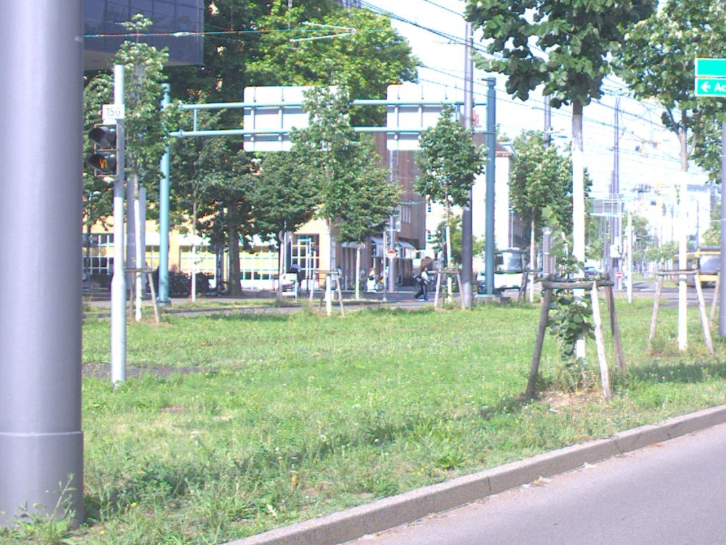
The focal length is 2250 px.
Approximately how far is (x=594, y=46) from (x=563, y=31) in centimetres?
32

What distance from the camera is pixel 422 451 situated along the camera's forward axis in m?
15.4

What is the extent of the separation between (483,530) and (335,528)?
1.22 meters

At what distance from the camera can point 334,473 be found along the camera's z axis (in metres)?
13.8

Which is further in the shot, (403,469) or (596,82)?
(596,82)

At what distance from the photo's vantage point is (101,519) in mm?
11210

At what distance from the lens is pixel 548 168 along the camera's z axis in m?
78.4

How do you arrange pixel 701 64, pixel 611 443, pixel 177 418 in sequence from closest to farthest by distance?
pixel 611 443
pixel 177 418
pixel 701 64

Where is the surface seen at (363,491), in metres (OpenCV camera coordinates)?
(0.00, 1.22, 12.61)

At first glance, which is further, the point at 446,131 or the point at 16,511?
the point at 446,131

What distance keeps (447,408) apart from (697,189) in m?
12.5

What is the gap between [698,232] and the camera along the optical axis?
31203 mm

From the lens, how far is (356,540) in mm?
11187

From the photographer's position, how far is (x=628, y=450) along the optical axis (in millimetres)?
15893

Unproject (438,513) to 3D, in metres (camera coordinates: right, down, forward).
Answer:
(0.41, 1.32, 12.33)

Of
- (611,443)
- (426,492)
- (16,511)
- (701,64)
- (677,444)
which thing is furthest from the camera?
(701,64)

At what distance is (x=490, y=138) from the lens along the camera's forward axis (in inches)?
2649

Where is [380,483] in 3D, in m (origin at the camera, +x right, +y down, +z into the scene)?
(0.10, 1.21, 12.94)

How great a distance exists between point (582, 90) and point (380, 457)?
6.58 meters

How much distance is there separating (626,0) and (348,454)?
610 cm

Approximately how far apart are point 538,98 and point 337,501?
27.8 ft

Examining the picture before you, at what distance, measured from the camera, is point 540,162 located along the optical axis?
257 ft

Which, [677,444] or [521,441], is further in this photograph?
[677,444]
